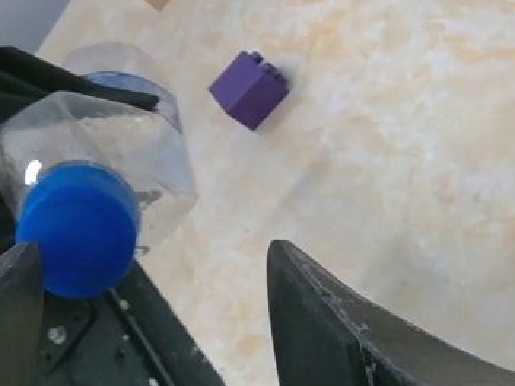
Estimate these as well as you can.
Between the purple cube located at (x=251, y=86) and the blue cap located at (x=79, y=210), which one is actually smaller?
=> the blue cap
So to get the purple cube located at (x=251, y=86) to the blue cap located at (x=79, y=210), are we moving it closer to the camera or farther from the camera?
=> closer
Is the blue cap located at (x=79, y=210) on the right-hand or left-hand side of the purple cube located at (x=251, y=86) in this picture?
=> left
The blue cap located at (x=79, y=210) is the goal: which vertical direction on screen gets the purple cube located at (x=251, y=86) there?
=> down
